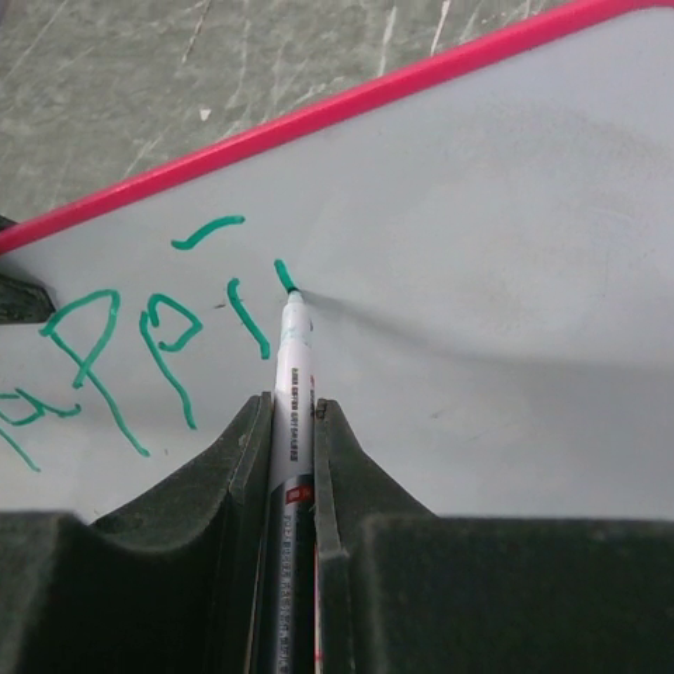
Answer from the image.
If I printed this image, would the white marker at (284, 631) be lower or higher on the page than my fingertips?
Lower
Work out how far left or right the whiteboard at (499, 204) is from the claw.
Right: 5.4cm
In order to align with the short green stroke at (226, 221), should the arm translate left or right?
Left
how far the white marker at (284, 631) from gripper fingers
About 6.6cm
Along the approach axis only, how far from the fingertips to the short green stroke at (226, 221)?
About 5.6cm
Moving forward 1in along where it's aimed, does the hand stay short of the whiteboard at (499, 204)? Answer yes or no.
Yes
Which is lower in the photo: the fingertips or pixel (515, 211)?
The fingertips
